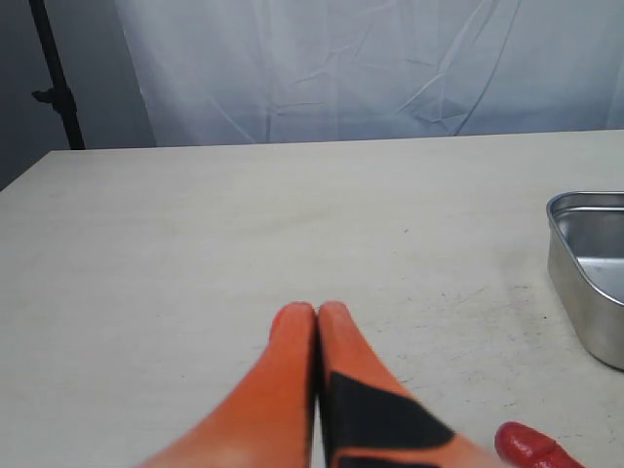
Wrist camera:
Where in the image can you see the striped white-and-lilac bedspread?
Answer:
no striped white-and-lilac bedspread in view
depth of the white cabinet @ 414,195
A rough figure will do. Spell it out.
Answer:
not in the image
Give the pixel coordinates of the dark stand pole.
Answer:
56,84
